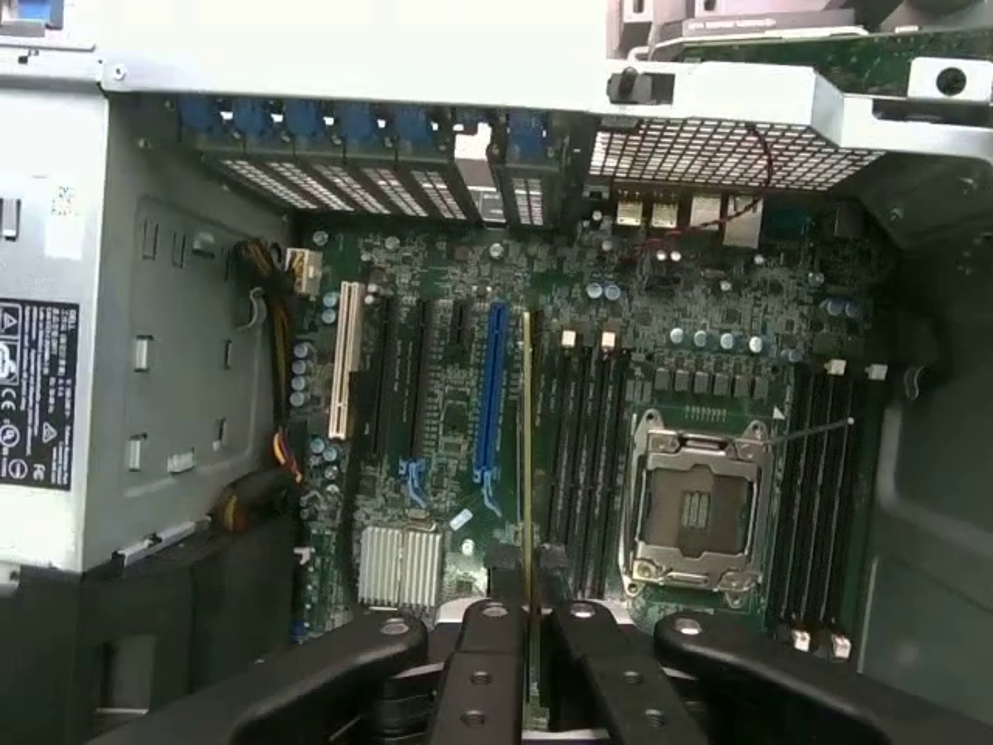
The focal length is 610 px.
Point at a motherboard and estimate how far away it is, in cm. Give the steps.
Position in the image: (632, 391)
Endpoints: (292, 416), (869, 411)
Apparent size = √((869 - 292)² + (416 - 411)²) = 577 px
True size ≈ 31.5 cm
Depth = focal length × true size / apparent size = 610 × 31.5 / 577 = 33.3 cm
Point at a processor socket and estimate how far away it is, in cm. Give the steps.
Position in the image: (698, 488)
Endpoints: (687, 587), (704, 434)
Apparent size = √((704 - 687)² + (587 - 434)²) = 154 px
True size ≈ 8.3 cm
Depth = focal length × true size / apparent size = 610 × 8.3 / 154 = 32.9 cm
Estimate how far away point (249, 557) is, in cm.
28.0
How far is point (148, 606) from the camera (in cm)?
22.5
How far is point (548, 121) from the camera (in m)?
0.22
